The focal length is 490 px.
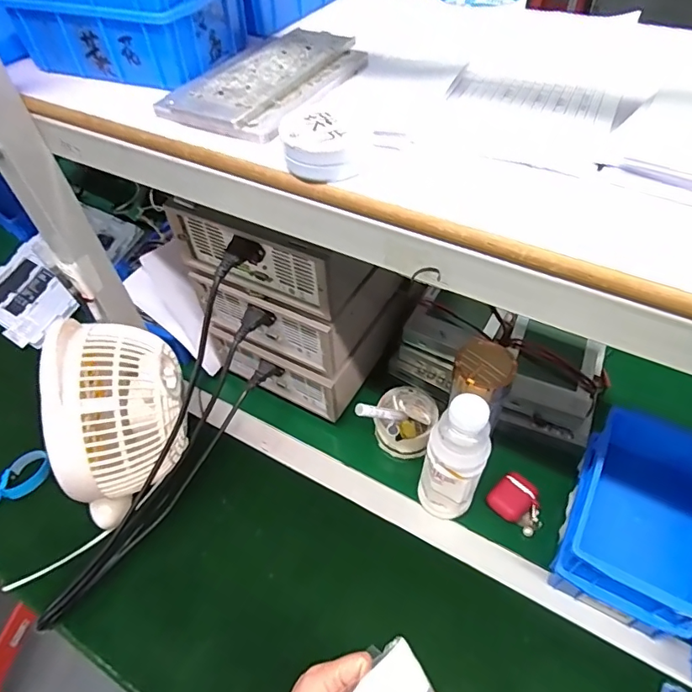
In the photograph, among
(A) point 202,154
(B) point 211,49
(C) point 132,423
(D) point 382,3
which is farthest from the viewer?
(D) point 382,3

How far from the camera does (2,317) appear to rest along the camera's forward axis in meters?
0.891

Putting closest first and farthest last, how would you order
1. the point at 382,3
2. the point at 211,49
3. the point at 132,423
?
the point at 211,49, the point at 132,423, the point at 382,3

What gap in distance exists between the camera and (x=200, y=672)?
0.535 meters

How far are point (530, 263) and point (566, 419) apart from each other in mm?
442

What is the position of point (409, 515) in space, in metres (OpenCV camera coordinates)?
(0.086, 0.228, 0.656)

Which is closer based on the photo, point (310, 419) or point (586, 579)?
point (586, 579)

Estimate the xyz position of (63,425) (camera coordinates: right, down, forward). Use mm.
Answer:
(-293, 83, 509)

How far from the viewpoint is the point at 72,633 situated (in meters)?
0.565

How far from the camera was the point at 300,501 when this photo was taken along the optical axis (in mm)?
643

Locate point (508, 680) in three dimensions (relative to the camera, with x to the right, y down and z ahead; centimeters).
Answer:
(17.3, 35.7, 51.9)

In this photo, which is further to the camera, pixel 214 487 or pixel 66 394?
pixel 214 487

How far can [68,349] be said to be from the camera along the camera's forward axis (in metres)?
0.535

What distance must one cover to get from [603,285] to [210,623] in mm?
551

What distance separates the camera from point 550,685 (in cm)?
51.8

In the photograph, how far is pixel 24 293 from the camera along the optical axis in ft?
2.937

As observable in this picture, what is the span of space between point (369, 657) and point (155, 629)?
0.988 feet

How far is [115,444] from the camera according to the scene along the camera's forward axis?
0.532 metres

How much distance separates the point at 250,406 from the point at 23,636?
3.017ft

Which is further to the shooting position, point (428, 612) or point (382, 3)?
point (382, 3)

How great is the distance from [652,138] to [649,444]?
1.301ft

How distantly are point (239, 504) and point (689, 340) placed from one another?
537 mm

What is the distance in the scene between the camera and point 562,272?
289mm
